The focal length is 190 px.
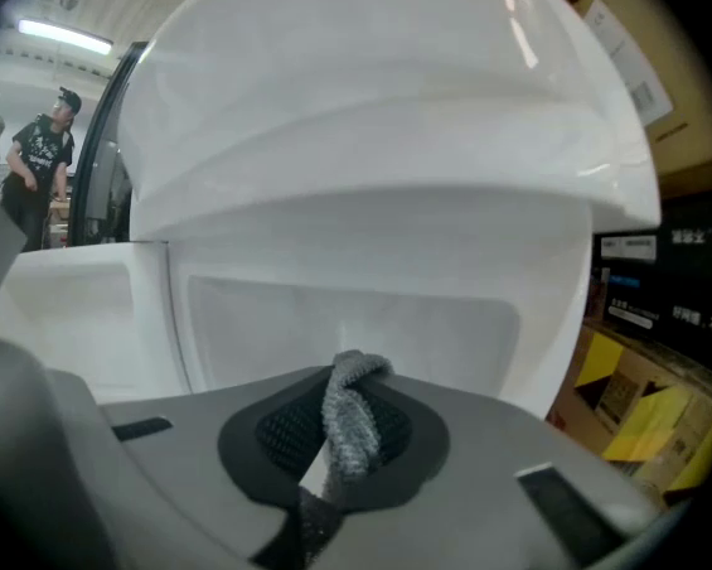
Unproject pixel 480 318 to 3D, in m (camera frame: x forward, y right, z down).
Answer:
(0.103, 0.074, 0.020)

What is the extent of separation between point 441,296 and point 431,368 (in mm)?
57

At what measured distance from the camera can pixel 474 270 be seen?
0.318ft

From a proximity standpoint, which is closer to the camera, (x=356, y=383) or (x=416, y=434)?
(x=416, y=434)

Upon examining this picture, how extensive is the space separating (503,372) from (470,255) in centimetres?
8.3

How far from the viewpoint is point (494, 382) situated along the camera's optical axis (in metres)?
0.110

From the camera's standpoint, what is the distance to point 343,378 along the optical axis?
86 mm

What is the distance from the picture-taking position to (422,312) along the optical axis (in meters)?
0.113

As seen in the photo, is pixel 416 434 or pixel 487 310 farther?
pixel 487 310

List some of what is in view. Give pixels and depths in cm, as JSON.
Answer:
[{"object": "open cabinet", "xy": [350, 317], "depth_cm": 12.8}, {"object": "cloth", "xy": [350, 420], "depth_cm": 7.9}]

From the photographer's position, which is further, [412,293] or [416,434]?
[412,293]

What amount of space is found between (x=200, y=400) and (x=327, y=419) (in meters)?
0.055

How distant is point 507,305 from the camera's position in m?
0.095

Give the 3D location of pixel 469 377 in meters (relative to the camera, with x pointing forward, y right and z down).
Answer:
(0.121, 0.082, 0.067)

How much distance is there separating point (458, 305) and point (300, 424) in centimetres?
10.1

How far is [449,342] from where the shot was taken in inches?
4.43

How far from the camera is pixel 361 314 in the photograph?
0.125 metres

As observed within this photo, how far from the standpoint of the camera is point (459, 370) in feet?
0.391
